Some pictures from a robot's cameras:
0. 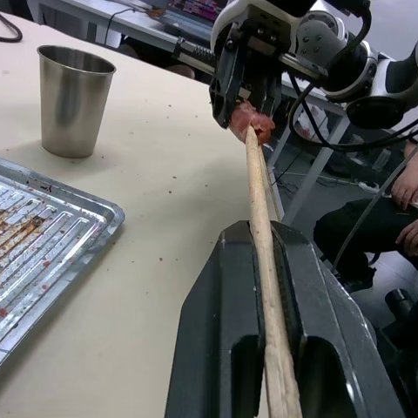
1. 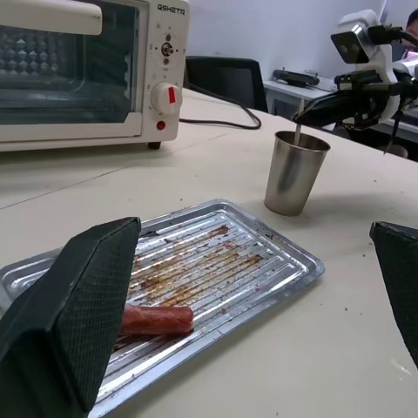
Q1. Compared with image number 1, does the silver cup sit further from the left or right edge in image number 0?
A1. right

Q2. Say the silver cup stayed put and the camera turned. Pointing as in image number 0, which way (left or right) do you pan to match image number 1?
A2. left

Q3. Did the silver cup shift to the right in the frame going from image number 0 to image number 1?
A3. yes

